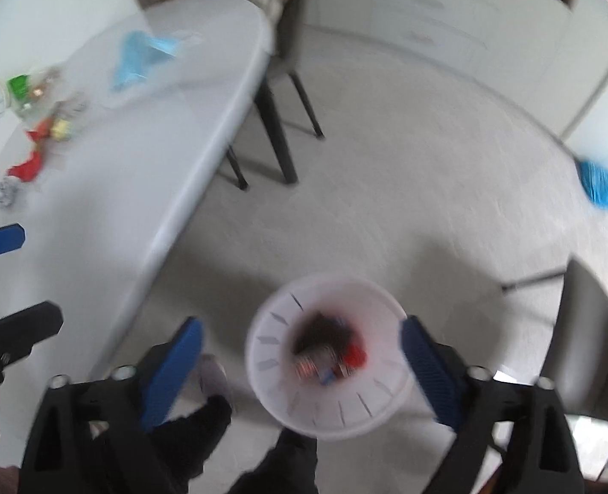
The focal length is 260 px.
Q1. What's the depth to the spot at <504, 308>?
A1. The camera is 82.7 cm from the spot at <504, 308>.

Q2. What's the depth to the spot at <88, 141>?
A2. The camera is 24.6 cm from the spot at <88, 141>.

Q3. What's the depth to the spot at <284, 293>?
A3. The camera is 39.6 cm from the spot at <284, 293>.

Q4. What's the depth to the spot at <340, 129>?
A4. The camera is 113.8 cm from the spot at <340, 129>.

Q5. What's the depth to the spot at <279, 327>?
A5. The camera is 46.0 cm from the spot at <279, 327>.

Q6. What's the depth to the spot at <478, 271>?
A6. The camera is 88.6 cm from the spot at <478, 271>.

